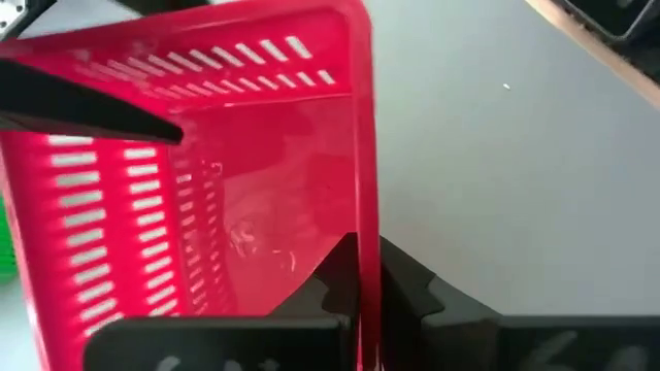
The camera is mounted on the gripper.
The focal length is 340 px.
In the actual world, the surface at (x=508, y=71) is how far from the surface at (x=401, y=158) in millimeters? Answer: Straight line: 81 millimeters.
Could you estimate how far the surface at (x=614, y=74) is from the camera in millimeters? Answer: 177 millimeters, roughly.
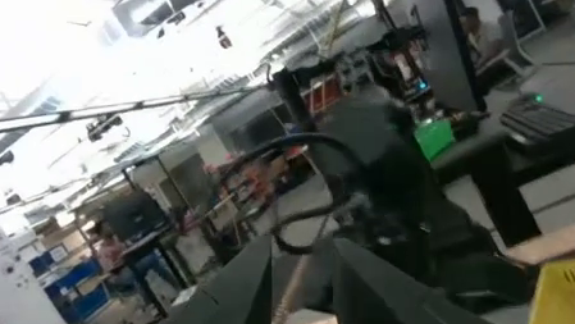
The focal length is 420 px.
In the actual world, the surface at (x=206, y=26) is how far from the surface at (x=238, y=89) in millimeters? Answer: Straight line: 798 millimeters.
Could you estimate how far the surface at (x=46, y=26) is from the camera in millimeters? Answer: 3257 millimeters, roughly.
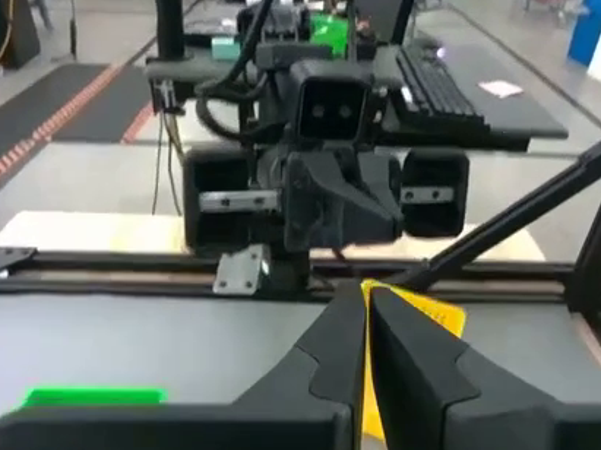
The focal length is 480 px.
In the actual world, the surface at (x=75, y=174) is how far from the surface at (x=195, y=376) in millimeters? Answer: Straight line: 2339 millimeters.
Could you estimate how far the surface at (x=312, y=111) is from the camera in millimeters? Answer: 302 millimeters, roughly.
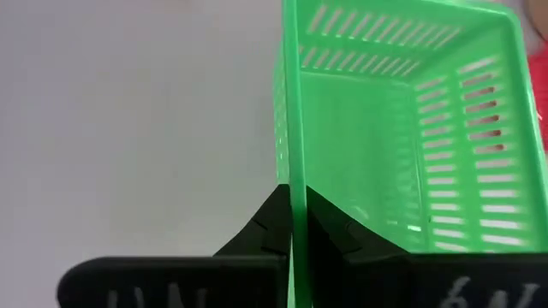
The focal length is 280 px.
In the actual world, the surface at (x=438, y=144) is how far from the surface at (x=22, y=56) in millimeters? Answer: Straight line: 295 millimeters.
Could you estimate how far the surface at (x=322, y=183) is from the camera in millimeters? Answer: 178 millimeters, roughly.
